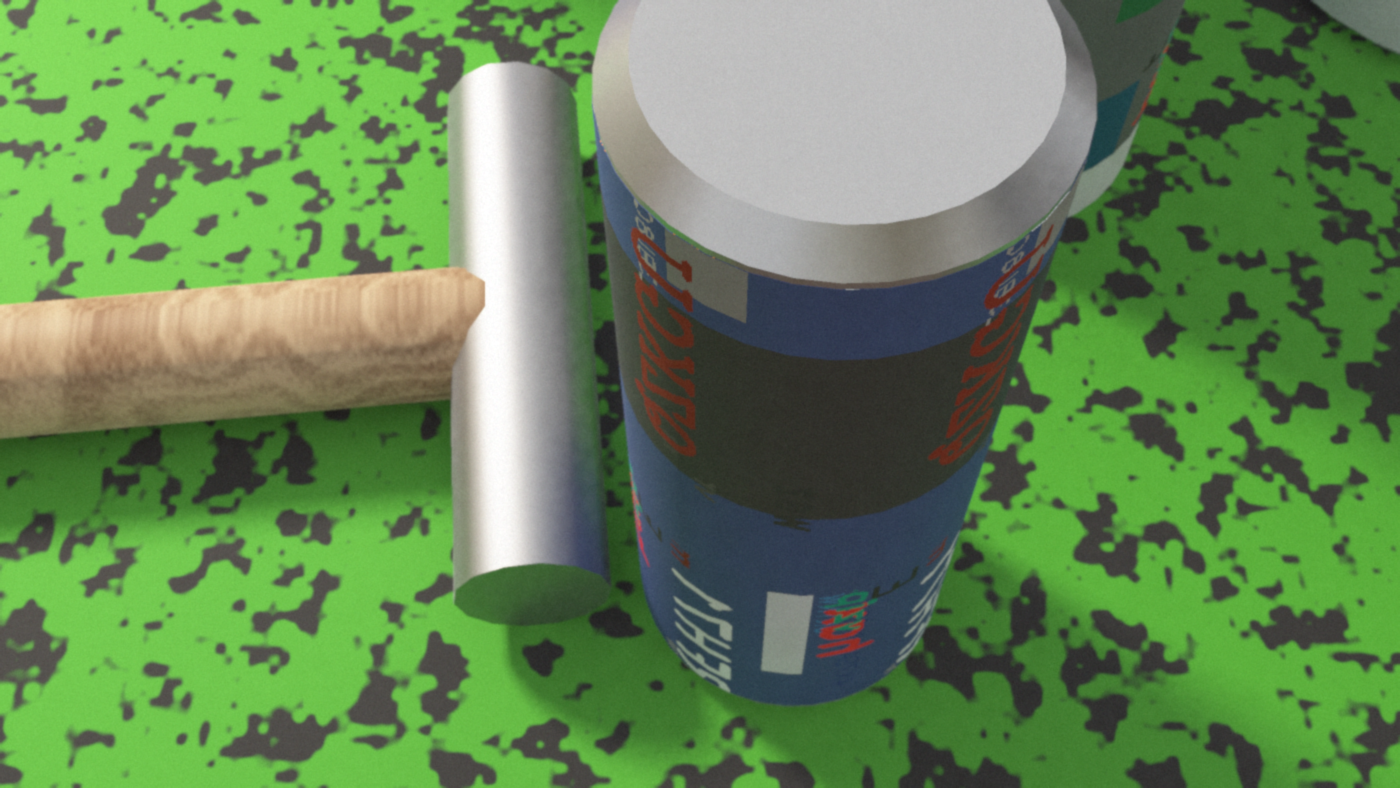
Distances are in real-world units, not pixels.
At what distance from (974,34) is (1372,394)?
0.17 metres

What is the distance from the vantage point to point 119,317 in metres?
0.27

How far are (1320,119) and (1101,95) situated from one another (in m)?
0.08

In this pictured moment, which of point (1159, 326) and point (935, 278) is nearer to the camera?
point (935, 278)

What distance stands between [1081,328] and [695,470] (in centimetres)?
13.3

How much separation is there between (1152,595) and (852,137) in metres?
0.15

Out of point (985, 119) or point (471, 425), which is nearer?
point (985, 119)

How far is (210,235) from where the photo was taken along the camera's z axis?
12.06 inches

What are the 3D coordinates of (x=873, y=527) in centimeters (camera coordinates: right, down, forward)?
(2.3, 1.7, 19.0)

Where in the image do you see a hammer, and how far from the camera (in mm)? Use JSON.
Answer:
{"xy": [393, 351], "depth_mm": 265}

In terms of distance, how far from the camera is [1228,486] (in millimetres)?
275

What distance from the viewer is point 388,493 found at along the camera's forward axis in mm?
275

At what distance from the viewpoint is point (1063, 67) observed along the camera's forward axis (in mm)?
150

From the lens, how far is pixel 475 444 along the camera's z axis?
253 millimetres

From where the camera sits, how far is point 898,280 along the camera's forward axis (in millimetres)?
141

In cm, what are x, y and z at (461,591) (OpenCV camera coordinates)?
(-4.0, 3.3, 24.6)

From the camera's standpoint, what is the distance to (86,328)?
264mm

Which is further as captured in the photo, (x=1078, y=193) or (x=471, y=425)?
(x=1078, y=193)
